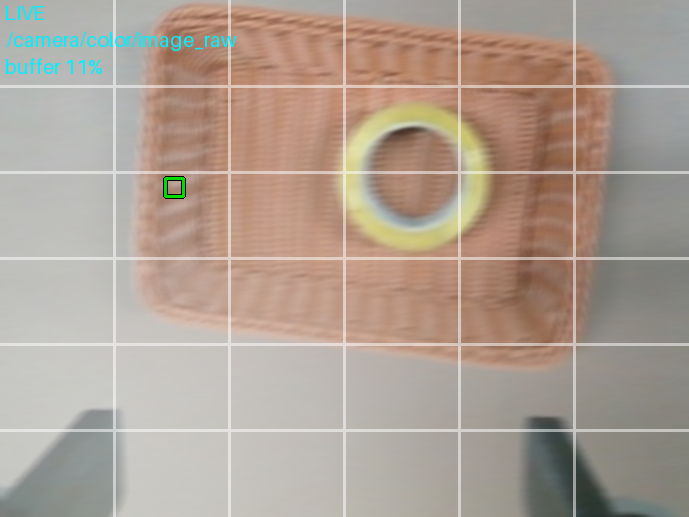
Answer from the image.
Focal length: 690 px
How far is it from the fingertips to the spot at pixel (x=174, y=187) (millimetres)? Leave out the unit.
415
